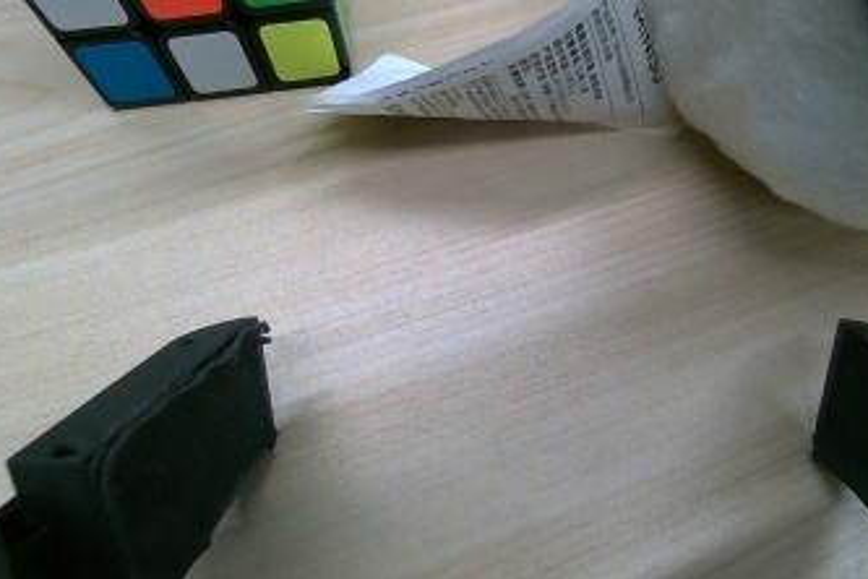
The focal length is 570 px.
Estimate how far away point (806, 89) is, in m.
0.08
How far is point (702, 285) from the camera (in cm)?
11.0
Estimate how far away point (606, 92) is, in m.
0.11
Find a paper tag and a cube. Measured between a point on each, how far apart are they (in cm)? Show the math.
Paper tag: pixel (574, 71), depth ≈ 10.8 cm
Cube: pixel (160, 50), depth ≈ 11.8 cm
Difference across the image ≈ 8.6 cm
Depth difference = 11.8 − 10.8 = 1.0 cm
Total distance = √(difference across the image² + depth difference²) = √(8.6² + 1.0²) = 8.7 cm
